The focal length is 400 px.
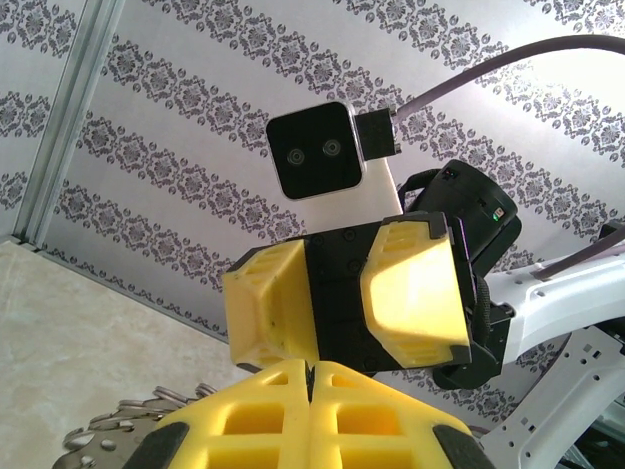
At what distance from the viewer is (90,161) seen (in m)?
0.691

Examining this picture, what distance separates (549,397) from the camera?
429 millimetres

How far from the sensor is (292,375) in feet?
0.271

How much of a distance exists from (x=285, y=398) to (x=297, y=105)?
639 millimetres

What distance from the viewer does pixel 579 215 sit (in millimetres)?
704

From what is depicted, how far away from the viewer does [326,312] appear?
0.613 ft

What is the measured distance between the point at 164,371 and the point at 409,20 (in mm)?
649

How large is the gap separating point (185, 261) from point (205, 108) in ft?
0.915

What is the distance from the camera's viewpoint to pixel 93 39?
62.3cm

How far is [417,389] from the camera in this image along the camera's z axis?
78.8 centimetres

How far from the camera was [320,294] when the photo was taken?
187mm

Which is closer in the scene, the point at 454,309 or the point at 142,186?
the point at 454,309

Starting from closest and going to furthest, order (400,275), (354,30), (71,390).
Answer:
(400,275) → (71,390) → (354,30)

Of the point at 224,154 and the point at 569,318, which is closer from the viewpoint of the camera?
the point at 569,318

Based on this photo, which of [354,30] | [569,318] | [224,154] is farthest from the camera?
[224,154]

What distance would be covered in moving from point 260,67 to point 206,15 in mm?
116

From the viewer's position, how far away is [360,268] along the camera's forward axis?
185mm

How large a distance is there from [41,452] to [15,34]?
0.511m

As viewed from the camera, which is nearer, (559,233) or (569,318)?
(569,318)

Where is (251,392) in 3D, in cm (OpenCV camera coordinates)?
(-1.2, 3.0, 7.4)

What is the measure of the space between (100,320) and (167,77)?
404 millimetres

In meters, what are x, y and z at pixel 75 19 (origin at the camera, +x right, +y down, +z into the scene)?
(-0.365, -0.331, 0.597)

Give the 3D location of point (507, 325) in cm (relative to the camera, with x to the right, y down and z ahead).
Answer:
(14.2, 6.6, 28.6)
